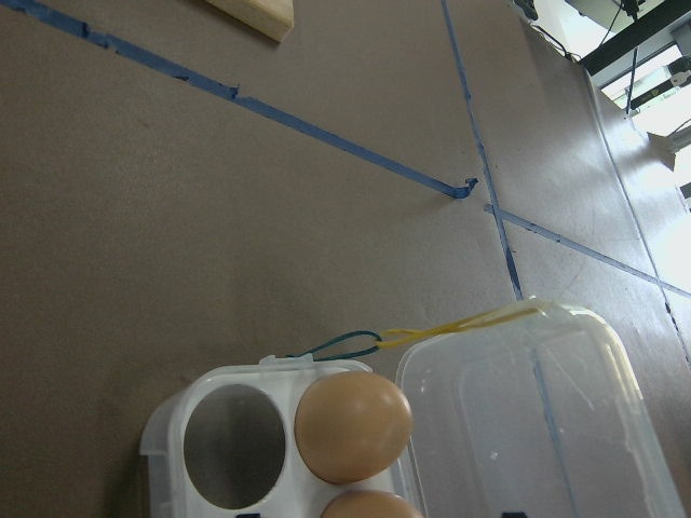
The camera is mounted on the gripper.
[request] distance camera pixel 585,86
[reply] 878 mm
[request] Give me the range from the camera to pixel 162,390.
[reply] 200 mm
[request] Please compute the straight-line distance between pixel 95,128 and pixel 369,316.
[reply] 172 mm
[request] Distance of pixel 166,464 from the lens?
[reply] 166 mm
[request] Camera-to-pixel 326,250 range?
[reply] 293 mm
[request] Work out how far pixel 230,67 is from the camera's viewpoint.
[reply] 298 mm
